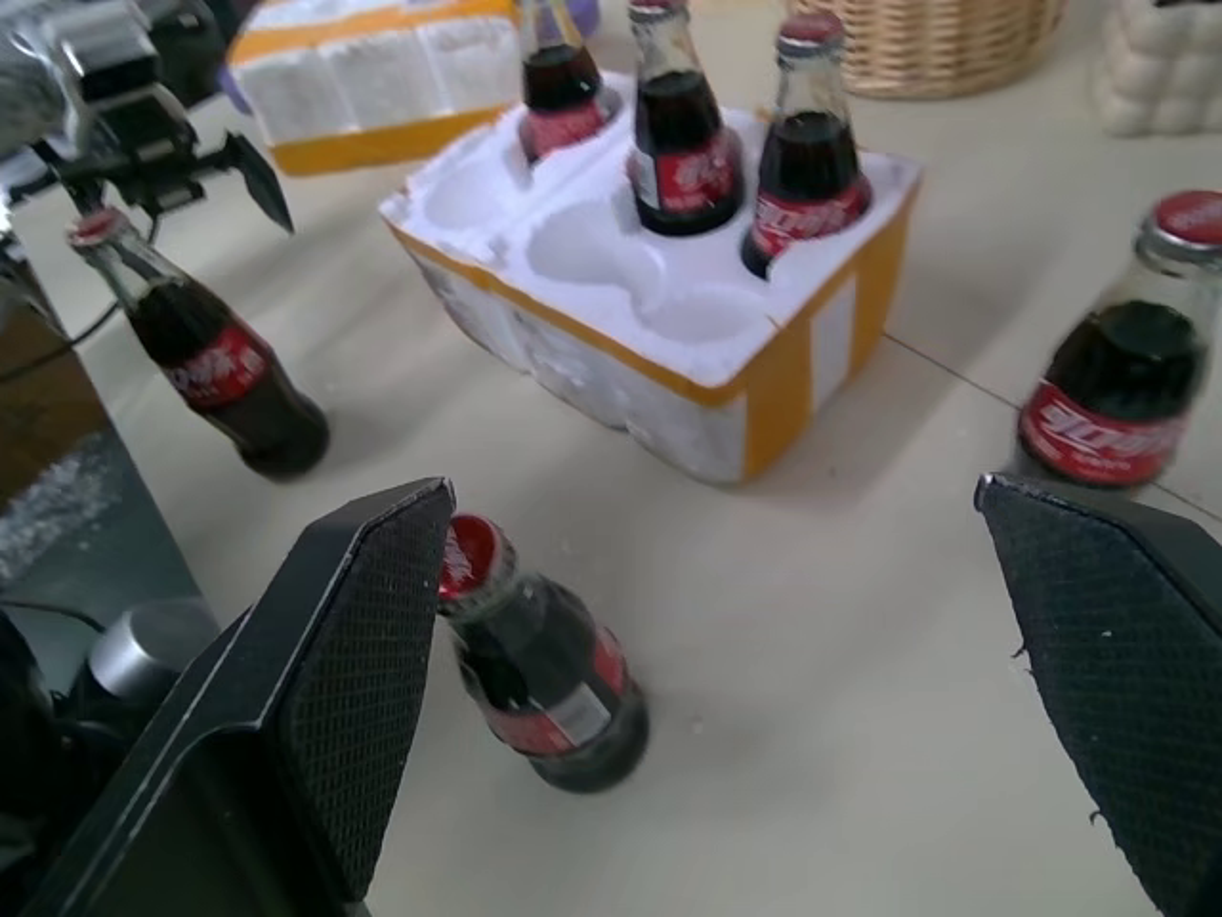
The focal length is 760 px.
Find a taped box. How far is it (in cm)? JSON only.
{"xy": [694, 354], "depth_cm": 32.8}
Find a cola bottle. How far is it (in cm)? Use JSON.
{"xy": [684, 163], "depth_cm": 38.7}
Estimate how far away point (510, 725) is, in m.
0.250
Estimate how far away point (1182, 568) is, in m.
0.067
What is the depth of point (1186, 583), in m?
0.066
